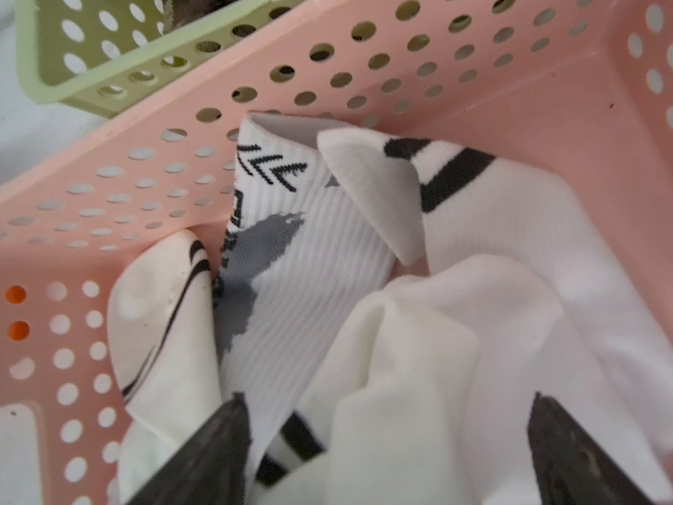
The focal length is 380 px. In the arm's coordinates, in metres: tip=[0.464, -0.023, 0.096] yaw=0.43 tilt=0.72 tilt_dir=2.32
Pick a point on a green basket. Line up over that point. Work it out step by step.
Green basket: at (61, 12)
Going straight down, the gripper lands at: (433, 367)
Error right in the image ~ -0.140 m
Error up in the image ~ 0.134 m
Image right, in the arm's axes = (cos(yaw), sin(yaw)) = (cos(0.43), sin(0.43)) = (0.909, 0.417)
Image up, in the arm's axes = (-sin(yaw), cos(yaw)) = (-0.417, 0.909)
Move = error right * image right + error up * image up = -0.140 * (0.909, 0.417) + 0.134 * (-0.417, 0.909) = (-0.183, 0.063) m
Target = tip + move = (0.464, -0.023) + (-0.183, 0.063) = (0.281, 0.040) m
Length of the move = sqrt((-0.183)**2 + 0.063**2) = 0.194 m
Lined up already (within 0.02 m)? 0.194 >= 0.02, so no
